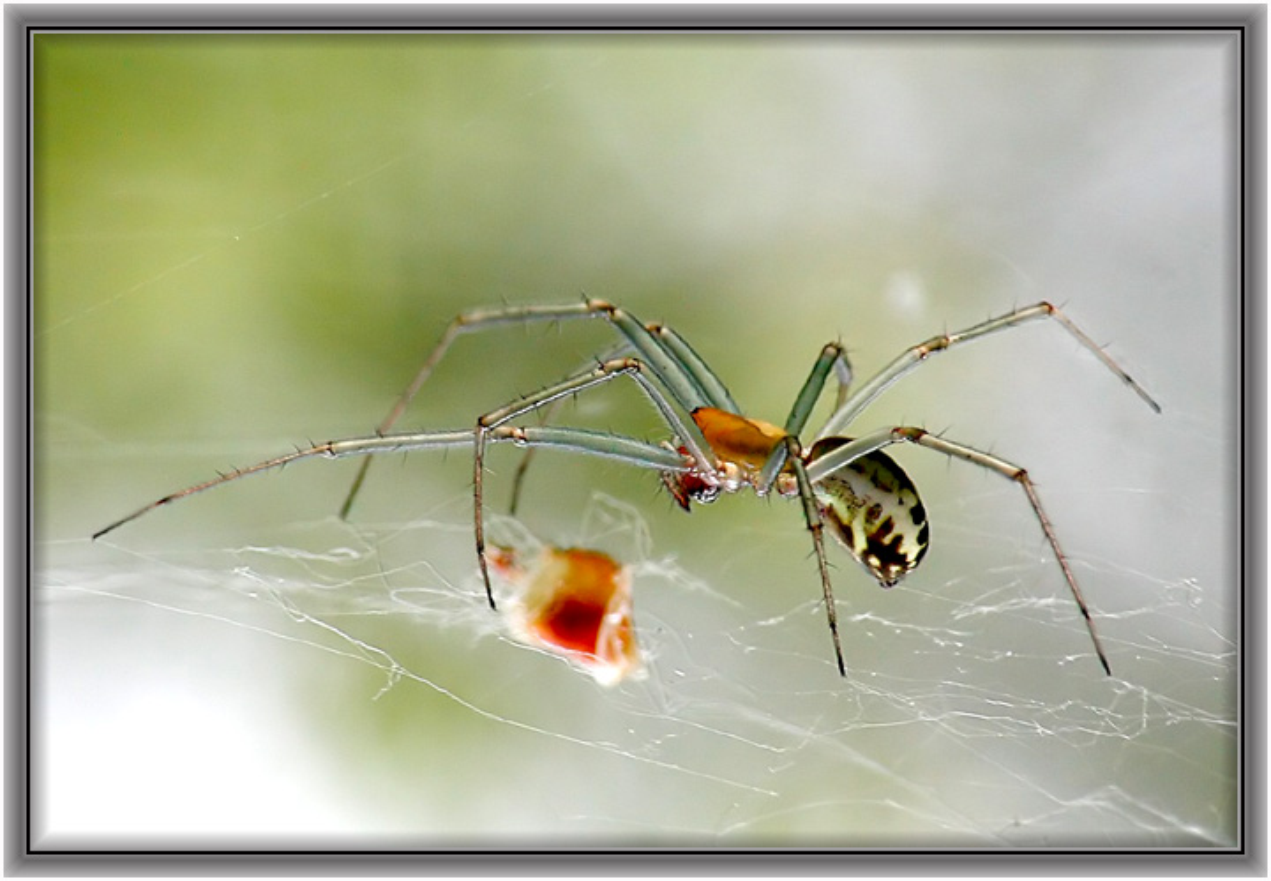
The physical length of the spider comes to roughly 2.5 cm.
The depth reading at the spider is 4.2 cm.
